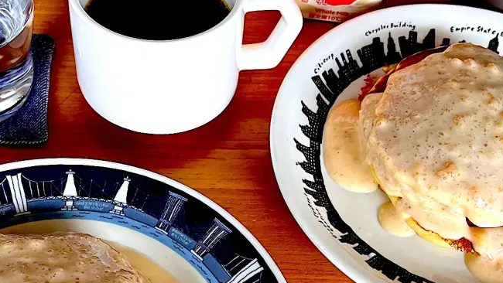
Tell me how far into the scene the white coffee mug located at [176, 62] sits, measured from the camera.

about 532mm

What distance separates the white coffee mug located at [176, 62] from the mug handle located at [280, 32]?

about 72mm

